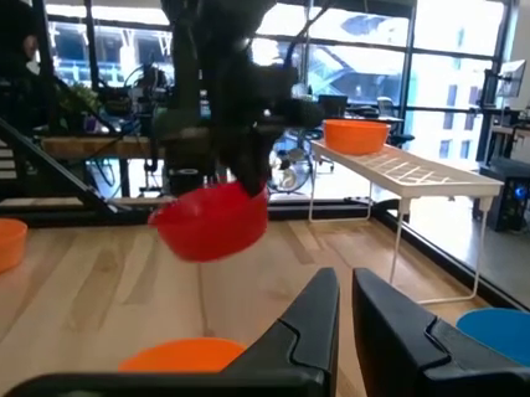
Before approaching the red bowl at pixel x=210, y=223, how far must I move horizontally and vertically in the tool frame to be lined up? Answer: Left by 0.113 m, down by 0.085 m.
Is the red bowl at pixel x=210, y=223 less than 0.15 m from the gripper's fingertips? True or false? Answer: False.
